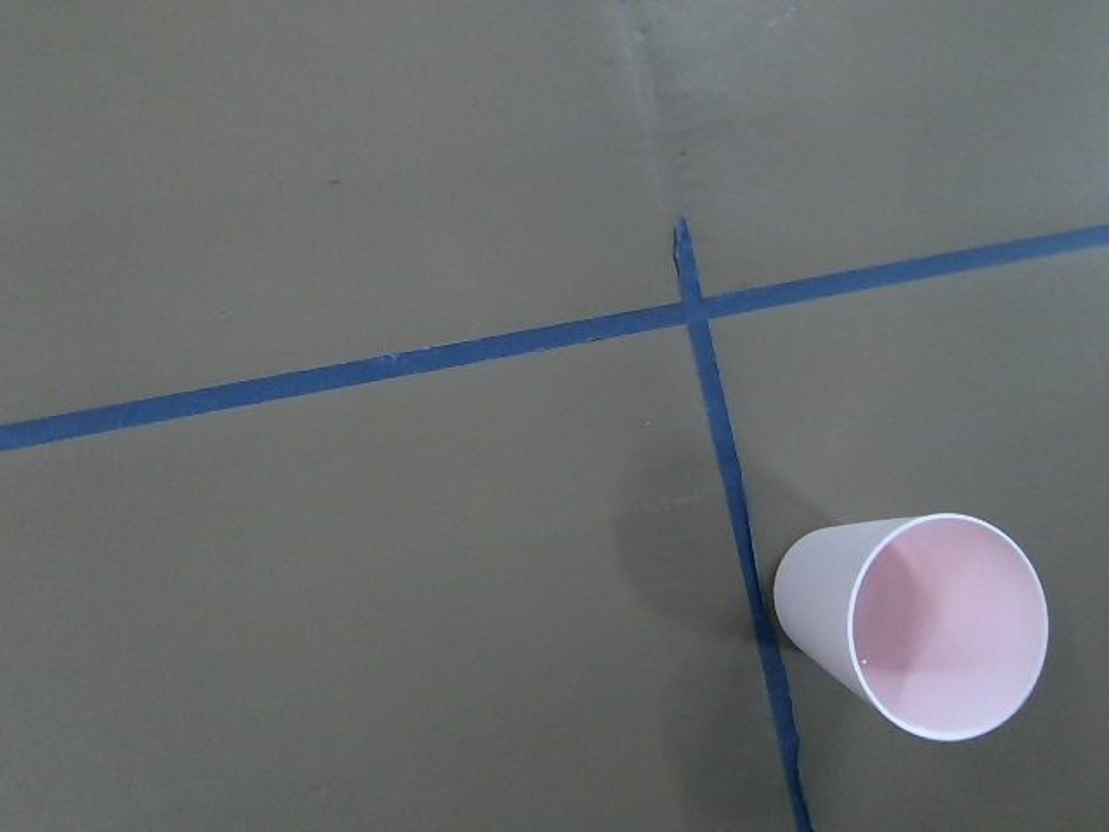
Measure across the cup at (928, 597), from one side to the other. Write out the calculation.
Real span: about 7.8 cm
Opposite edges: (854, 692), (986, 523)
Span in the image = sqrt((986 - 854)^2 + (692 - 523)^2) = 214 px
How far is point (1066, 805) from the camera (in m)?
0.373
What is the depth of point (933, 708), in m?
0.302
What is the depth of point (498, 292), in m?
0.348
